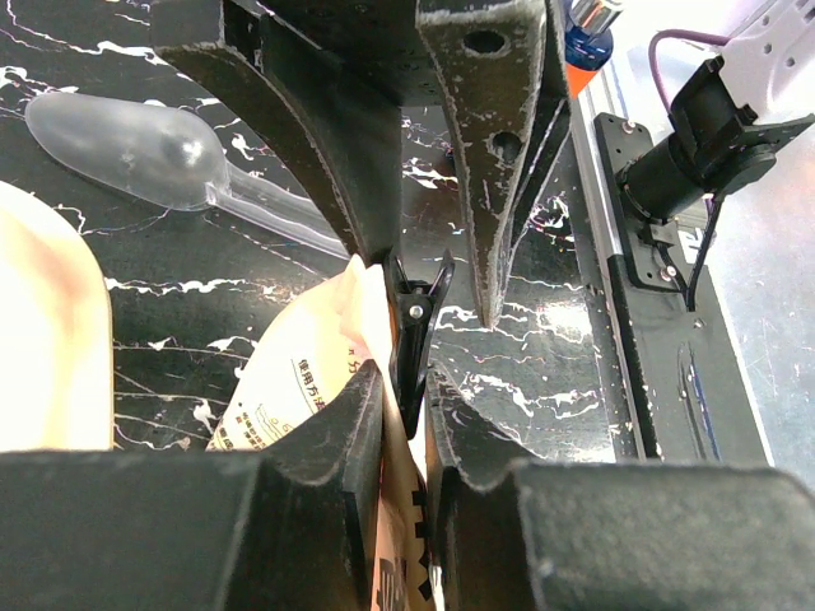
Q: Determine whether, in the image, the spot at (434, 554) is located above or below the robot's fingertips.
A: below
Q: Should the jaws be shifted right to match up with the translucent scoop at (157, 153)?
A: no
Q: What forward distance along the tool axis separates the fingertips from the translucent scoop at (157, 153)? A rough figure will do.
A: 7 inches
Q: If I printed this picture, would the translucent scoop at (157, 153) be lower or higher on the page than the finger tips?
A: higher
